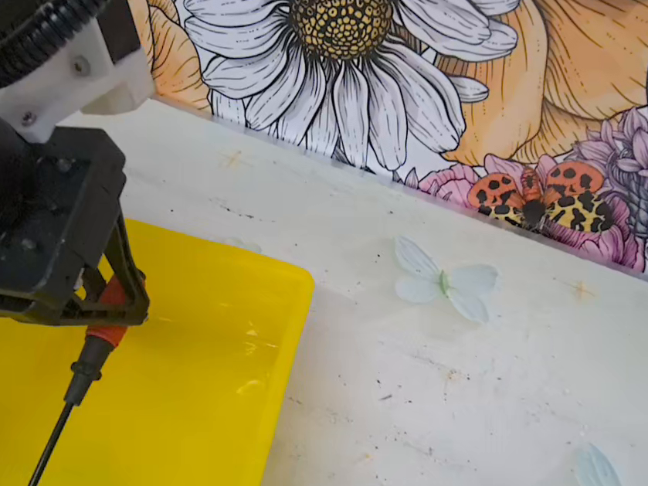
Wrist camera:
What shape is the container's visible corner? The container's visible corner is rounded.
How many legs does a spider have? Eight legs
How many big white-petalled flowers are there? Just one
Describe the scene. A black gripper holds a red and black tool with a thin dark shaft over a yellow plastic container. The container sits on a pale, scuffed surface with light blue-green butterfly shapes on it. Behind it is a colourful printed picture of flowers and a spotted winged insect.
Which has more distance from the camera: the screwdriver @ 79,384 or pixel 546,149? Of pixel 546,149 and the screwdriver @ 79,384, the more distant from the viewpoint is pixel 546,149.
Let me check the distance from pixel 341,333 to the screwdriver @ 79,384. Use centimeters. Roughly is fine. Pixel 341,333 and the screwdriver @ 79,384 sit about 21 cm from each other.
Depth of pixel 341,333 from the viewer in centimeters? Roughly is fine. Relative to the camera, pixel 341,333 sits at a depth of 41 cm.
